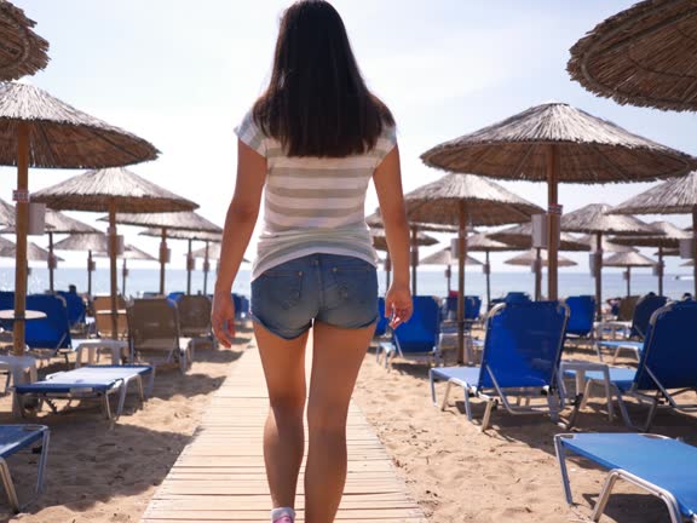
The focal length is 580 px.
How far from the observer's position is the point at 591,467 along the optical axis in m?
3.59

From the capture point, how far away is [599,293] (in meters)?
14.2

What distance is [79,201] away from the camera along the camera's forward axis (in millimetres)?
10022

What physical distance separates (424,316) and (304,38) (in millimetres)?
6212

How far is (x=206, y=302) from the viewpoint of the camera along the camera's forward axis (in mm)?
9816

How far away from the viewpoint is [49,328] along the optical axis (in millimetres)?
6519

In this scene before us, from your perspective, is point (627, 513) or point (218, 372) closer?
point (627, 513)

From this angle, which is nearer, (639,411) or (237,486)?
(237,486)

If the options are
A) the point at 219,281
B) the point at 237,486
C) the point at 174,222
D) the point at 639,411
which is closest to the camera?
the point at 219,281

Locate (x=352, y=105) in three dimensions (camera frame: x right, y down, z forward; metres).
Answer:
(0.01, -0.44, 1.66)

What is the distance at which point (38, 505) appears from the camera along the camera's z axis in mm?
2697

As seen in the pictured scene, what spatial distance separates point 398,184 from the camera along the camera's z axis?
186 centimetres

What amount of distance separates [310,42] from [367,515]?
189 cm

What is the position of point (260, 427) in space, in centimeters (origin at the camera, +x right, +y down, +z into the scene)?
(-61, 116, 404)

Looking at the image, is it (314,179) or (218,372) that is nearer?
(314,179)

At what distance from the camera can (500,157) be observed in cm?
744

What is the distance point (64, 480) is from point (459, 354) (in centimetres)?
558

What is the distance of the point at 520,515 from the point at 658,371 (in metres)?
2.24

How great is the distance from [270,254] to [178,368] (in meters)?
6.37

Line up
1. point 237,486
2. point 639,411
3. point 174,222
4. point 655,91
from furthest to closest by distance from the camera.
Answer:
1. point 174,222
2. point 639,411
3. point 655,91
4. point 237,486

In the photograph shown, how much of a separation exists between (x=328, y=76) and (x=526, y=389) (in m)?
3.66

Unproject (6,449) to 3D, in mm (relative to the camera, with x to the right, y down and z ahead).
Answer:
(-1507, 830, 2476)

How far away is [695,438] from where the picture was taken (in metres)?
4.42
